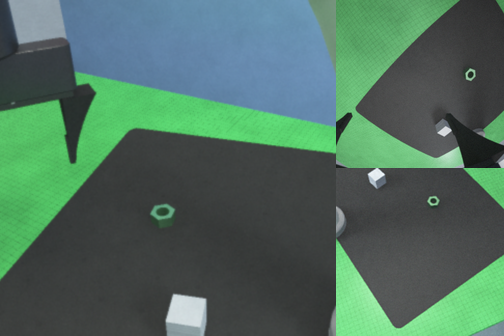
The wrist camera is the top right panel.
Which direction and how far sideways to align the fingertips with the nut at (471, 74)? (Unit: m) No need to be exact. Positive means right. +0.16
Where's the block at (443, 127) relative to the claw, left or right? right
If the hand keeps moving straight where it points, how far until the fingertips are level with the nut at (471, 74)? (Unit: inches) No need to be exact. 4
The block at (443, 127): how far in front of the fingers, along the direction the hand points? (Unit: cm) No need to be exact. 10
